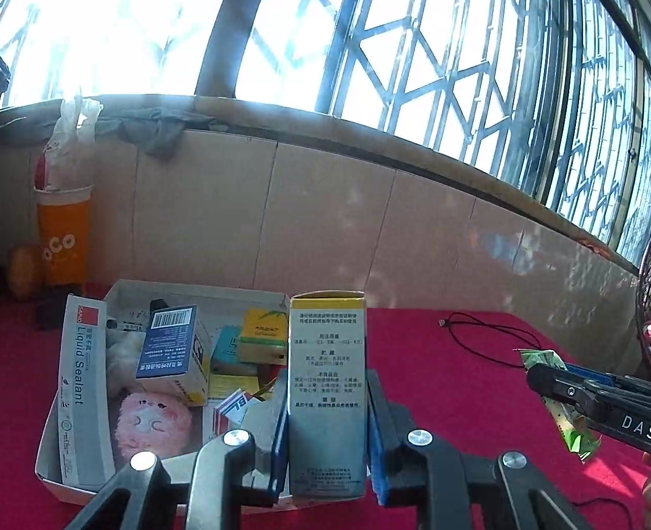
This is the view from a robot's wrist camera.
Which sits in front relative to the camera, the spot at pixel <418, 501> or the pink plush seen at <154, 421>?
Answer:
the spot at pixel <418, 501>
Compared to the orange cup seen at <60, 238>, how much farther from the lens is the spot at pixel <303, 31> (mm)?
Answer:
227 mm
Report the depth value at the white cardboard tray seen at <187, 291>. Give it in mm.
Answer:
410 mm
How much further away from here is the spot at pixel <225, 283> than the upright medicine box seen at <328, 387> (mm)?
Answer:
387 mm
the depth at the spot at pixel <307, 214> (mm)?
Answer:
482 mm
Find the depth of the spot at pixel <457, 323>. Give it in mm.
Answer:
588 mm
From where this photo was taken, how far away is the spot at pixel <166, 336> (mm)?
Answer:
247 mm
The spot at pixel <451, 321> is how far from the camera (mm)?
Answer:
589 mm
